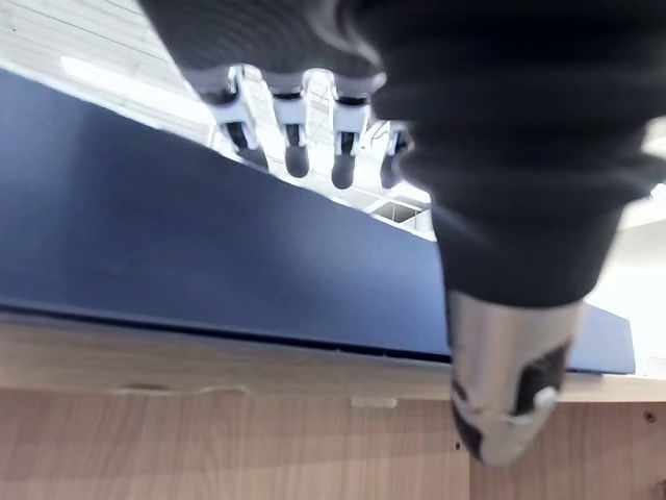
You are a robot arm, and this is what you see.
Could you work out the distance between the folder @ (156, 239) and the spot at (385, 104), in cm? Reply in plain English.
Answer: Best guess: 4.5 cm.
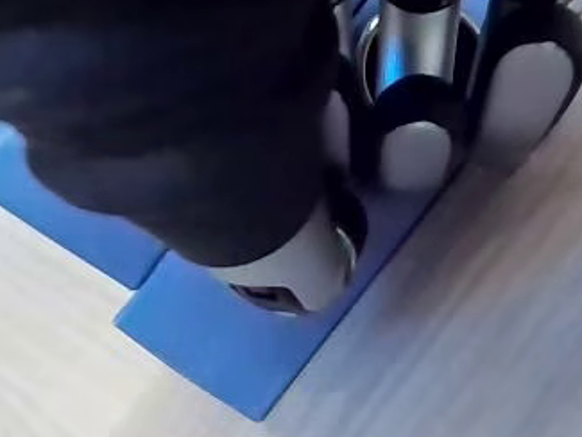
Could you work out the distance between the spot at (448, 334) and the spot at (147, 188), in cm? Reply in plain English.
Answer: Best guess: 7.0 cm.
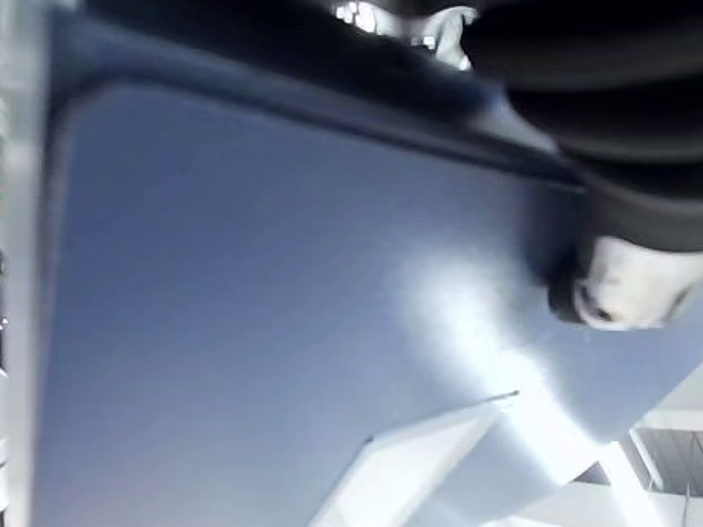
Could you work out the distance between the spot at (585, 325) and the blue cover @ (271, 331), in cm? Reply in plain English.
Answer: Best guess: 6.5 cm.
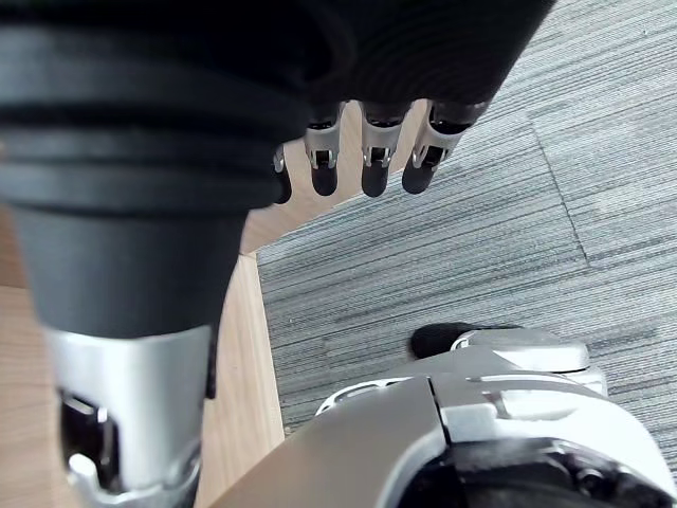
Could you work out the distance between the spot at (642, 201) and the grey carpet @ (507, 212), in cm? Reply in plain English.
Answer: Best guess: 19.7 cm.
